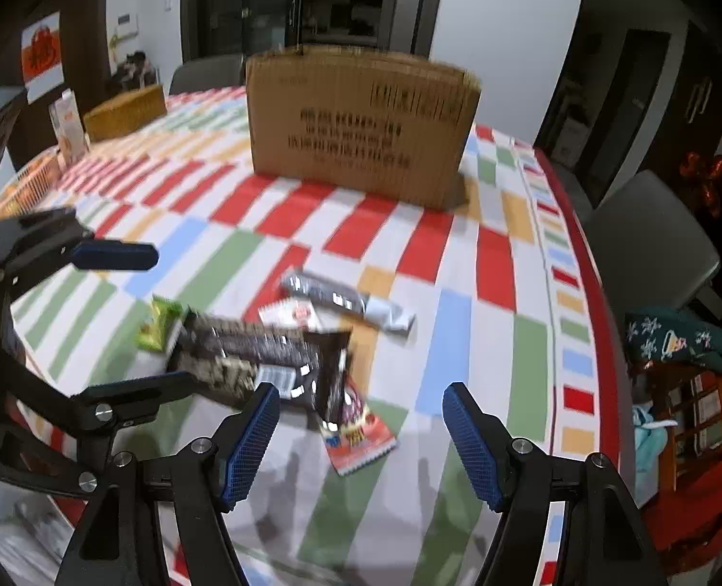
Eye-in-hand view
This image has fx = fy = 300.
* **the surface at [430, 65] distance to camera:** 11.3 inches
* **lens-to-surface at [285, 217] distance:** 11.2 inches
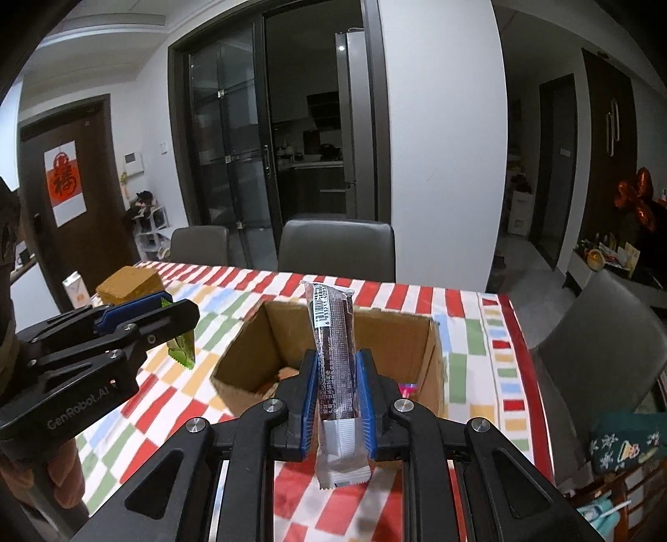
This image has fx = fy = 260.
* **the surface at [254, 163] distance to camera:** 58.6 inches
* **lens-to-surface at [222, 451] distance:** 2.4 inches
